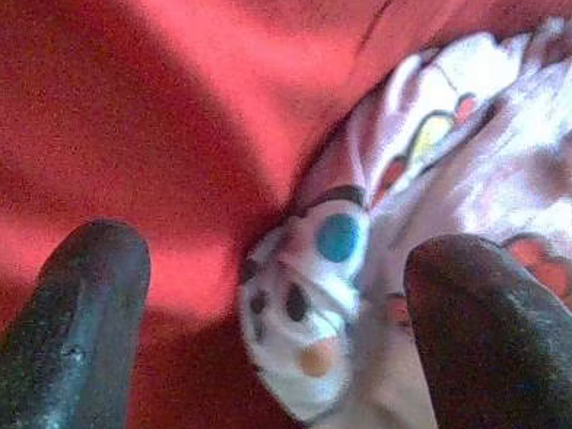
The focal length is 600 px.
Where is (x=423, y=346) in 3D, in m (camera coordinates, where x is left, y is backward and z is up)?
(-0.023, -0.101, -0.022)

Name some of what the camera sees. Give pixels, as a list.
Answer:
- red cushion (56, 67)

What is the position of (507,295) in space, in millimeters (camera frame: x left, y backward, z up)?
(-28, -78, -10)

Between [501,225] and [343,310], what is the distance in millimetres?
81

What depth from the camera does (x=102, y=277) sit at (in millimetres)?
77

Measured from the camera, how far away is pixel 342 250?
10.15 inches

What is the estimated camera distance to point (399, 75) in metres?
0.29

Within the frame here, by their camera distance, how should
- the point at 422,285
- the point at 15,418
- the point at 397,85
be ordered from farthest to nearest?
the point at 397,85
the point at 422,285
the point at 15,418

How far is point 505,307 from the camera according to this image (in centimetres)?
7.6

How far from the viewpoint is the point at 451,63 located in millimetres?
310

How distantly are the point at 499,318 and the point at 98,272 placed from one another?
52mm

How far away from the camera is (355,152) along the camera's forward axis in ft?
0.91

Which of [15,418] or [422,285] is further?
[422,285]

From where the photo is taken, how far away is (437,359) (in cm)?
9.5

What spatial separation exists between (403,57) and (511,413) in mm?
246

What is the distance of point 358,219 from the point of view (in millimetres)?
261

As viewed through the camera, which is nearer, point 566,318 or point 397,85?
point 566,318

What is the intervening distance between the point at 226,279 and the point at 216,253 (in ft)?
0.06
